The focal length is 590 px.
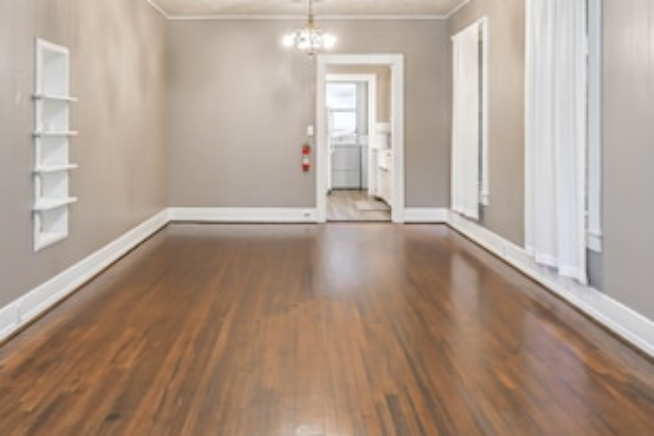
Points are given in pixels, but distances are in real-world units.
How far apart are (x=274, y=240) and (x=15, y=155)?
3.58 metres

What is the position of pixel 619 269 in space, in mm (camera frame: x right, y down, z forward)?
(1770, 286, 3806)

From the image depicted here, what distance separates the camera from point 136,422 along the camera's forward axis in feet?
8.54

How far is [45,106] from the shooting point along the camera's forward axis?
4.11 m

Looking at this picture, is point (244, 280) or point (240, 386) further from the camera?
point (244, 280)

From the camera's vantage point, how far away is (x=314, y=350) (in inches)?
137

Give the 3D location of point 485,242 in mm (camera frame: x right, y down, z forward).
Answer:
(1635, 212, 6360)

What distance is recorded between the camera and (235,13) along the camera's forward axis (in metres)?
7.18

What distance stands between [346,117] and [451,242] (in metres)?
6.05

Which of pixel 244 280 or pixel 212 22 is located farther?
pixel 212 22

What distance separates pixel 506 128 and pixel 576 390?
3.09 metres

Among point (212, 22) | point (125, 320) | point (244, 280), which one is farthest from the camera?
point (212, 22)

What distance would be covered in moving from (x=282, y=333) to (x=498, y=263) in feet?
9.14

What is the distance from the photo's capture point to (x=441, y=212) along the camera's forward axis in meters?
7.90

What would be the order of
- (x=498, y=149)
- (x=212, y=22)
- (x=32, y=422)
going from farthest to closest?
(x=212, y=22), (x=498, y=149), (x=32, y=422)

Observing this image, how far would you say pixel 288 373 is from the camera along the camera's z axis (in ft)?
10.3

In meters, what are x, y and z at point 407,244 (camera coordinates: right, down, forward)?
(0.86, 0.25, 6.59)

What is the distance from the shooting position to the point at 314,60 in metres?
7.56

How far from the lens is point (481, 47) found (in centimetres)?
623

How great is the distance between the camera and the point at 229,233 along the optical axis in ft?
23.4

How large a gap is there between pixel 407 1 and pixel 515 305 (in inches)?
149

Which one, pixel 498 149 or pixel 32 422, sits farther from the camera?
pixel 498 149

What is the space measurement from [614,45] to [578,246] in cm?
136
